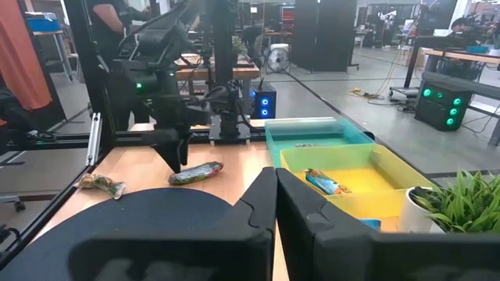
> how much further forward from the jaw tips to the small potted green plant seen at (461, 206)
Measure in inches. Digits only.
6.9
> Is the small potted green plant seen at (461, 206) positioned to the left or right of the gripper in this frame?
right
